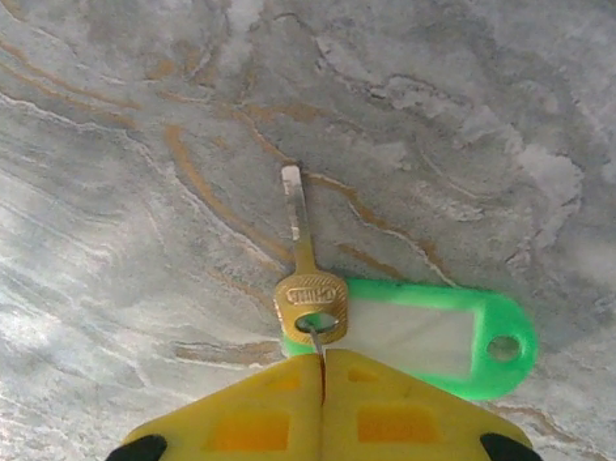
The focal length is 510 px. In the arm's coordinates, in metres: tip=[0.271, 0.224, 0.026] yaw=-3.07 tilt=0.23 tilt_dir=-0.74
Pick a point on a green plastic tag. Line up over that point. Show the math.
Green plastic tag: at (464, 341)
Where the gripper would land: (329, 353)
Gap right in the picture: about 0.027 m
Gap up in the picture: about 0.002 m
Picture right, in the arm's axes = (cos(yaw), sin(yaw)) = (cos(-3.07), sin(-3.07)) = (-0.997, -0.072)
Picture up, in the arm's axes = (-sin(yaw), cos(yaw)) = (0.072, -0.997)
Move = gap right * picture right + gap up * picture up = 0.027 * (-0.997, -0.072) + 0.002 * (0.072, -0.997) = (-0.027, -0.004) m
Target = tip + move = (0.271, 0.224) + (-0.027, -0.004) = (0.244, 0.220) m
Length of the move = sqrt((-0.027)^2 + (-0.004)^2) = 0.027 m
Already lined up (within 0.02 m)? 0.027 >= 0.02, so no
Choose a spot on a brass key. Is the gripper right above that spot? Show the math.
Brass key: at (310, 299)
Where the gripper would land: (329, 353)
Gap right in the picture: about -0.003 m
Gap up in the picture: about 0.012 m
Picture right, in the arm's axes = (cos(yaw), sin(yaw)) = (cos(-3.07), sin(-3.07)) = (-0.997, -0.072)
Picture up, in the arm's axes = (-sin(yaw), cos(yaw)) = (0.072, -0.997)
Move = gap right * picture right + gap up * picture up = -0.003 * (-0.997, -0.072) + 0.012 * (0.072, -0.997) = (0.004, -0.012) m
Target = tip + move = (0.271, 0.224) + (0.004, -0.012) = (0.275, 0.212) m
Length of the move = sqrt(0.004^2 + (-0.012)^2) = 0.013 m
Lined up (within 0.02 m)? 0.013 < 0.02, so yes
